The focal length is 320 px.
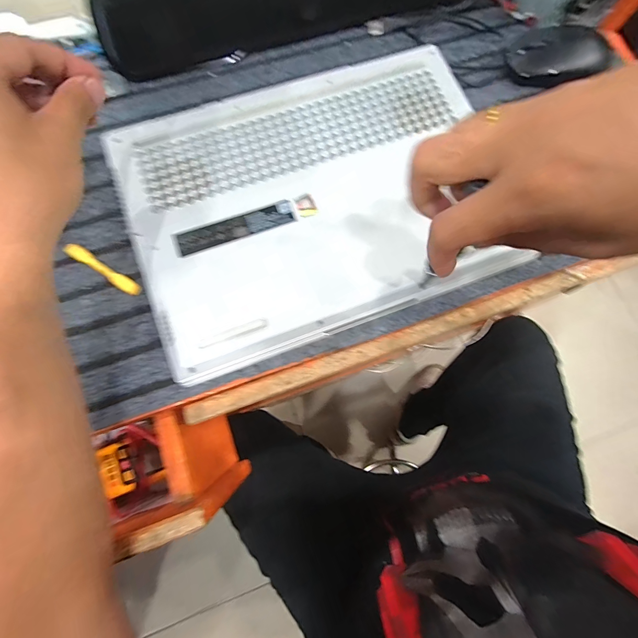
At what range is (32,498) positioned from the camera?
0.561 ft

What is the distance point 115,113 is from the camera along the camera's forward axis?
13.51 inches

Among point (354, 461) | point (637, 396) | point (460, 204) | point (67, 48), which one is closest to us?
point (460, 204)

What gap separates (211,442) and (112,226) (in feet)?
0.84

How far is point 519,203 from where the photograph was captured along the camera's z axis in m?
0.13

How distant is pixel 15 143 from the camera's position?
16.8 cm

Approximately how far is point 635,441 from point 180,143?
1.51m

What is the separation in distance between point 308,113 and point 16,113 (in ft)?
0.76

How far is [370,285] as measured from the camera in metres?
0.28

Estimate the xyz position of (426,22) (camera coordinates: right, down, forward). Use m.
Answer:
(0.127, -0.350, 0.375)

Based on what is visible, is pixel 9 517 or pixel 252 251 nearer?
pixel 9 517

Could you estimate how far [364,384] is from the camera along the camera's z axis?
3.392 ft

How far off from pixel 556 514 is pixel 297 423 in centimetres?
79.1

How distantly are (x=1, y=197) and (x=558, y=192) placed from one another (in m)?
0.26

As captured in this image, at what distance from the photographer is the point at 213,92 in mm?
352

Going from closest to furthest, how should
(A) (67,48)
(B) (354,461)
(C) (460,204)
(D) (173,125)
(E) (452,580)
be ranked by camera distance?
(C) (460,204) < (E) (452,580) < (D) (173,125) < (A) (67,48) < (B) (354,461)

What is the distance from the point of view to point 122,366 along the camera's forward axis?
0.924ft

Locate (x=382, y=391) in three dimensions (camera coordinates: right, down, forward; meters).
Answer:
(0.210, 0.241, 1.056)

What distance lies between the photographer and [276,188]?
296mm

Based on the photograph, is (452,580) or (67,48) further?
(67,48)

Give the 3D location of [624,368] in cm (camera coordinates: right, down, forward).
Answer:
(104.6, 16.9, 108.8)

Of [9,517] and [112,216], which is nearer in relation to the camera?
[9,517]

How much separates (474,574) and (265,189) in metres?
0.38
